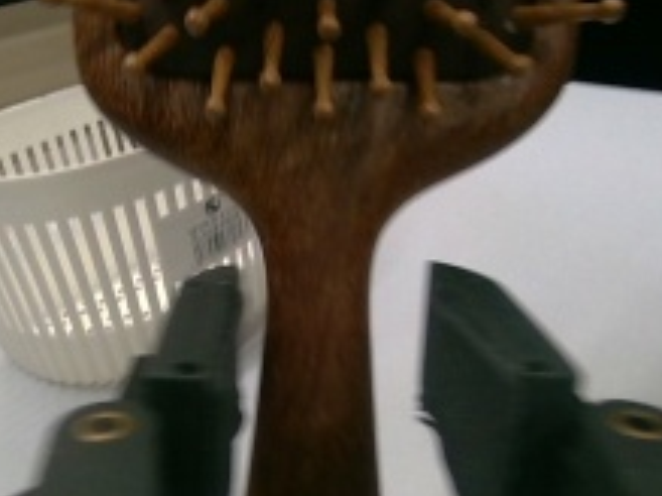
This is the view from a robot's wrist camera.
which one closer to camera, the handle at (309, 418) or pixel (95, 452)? Pretty sure it's pixel (95, 452).
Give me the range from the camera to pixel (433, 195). It's roughly 40.7 centimetres from the lens.
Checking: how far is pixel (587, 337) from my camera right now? 27.8 centimetres.
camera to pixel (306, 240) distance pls Maybe 9.1 centimetres.
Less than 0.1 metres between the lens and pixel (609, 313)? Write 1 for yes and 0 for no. 0
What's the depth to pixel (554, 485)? The camera is 7.8 centimetres from pixel (554, 485).
